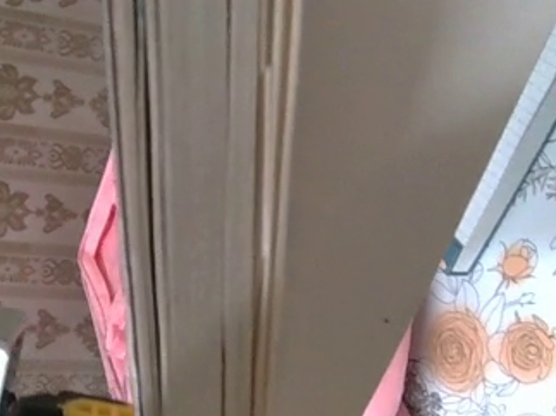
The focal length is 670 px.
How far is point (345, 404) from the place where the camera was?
0.067 m

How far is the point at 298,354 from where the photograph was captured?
0.199ft

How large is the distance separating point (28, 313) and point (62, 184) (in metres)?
0.163

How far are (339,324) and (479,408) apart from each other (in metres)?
0.282

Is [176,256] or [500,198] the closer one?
[176,256]

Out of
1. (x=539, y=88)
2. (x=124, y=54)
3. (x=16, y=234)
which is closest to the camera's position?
(x=124, y=54)

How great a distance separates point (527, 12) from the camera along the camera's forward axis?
6.3 centimetres

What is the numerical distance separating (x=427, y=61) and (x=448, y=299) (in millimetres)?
298

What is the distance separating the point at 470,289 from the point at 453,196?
27.8cm

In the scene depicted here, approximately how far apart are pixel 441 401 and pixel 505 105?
29.9 cm

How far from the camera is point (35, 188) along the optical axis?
30.99 inches

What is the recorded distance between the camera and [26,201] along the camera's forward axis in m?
0.781

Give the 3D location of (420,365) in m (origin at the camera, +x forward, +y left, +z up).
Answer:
(0.355, -0.073, -0.082)

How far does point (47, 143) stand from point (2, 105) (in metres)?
0.068

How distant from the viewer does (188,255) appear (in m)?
0.052

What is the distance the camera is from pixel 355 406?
0.225 feet

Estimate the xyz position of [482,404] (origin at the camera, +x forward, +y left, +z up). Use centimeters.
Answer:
(31.7, -9.3, -9.1)

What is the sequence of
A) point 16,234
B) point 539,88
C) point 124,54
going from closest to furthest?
1. point 124,54
2. point 539,88
3. point 16,234

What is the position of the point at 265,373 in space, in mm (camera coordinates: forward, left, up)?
(58, 1, -14)

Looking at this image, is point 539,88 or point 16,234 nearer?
point 539,88

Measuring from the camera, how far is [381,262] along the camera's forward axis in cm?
6.3

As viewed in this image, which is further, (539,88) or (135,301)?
(539,88)

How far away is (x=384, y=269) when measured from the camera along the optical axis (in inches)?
2.53
